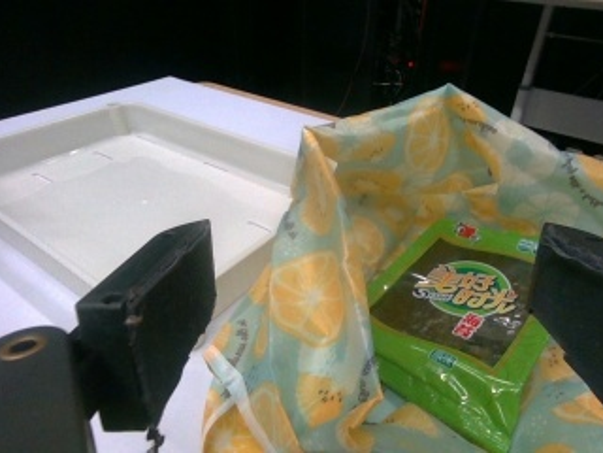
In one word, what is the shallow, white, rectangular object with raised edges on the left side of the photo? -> Tray
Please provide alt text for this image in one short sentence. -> A green packet lies in a fruit-patterned bag next to an empty white tray.
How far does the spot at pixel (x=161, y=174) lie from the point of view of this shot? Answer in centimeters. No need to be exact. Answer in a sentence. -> It's about 43 cm away.
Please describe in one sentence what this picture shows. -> Between the dark jaws of a gripper, a green snack packet rests in an open fabric bag with a citrus print, beside an empty white tray on a white table.
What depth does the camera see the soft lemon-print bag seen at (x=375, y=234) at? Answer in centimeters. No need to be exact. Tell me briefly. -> About 29 cm.
